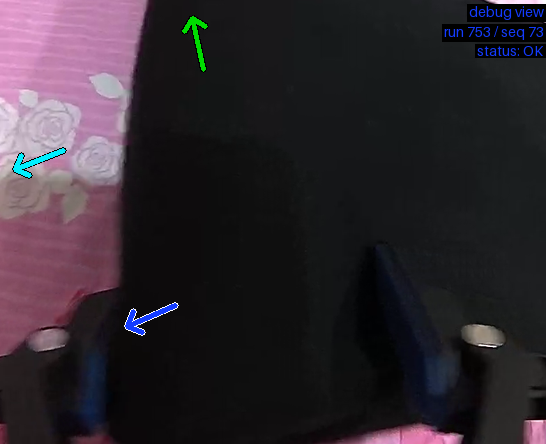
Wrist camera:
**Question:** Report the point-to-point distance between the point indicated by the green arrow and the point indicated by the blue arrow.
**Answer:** A straight line from the point indicated by the green arrow to the point indicated by the blue arrow would be 4.0 inches long.

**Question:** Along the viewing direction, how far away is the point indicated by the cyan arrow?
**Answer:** The depth at the point indicated by the cyan arrow is 5.3 inches.

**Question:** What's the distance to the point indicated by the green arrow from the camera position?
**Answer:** The camera sees the point indicated by the green arrow at a depth of 5.3 inches.

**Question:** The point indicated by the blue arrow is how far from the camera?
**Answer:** Measured from the camera, the point indicated by the blue arrow is 3.8 inches away.

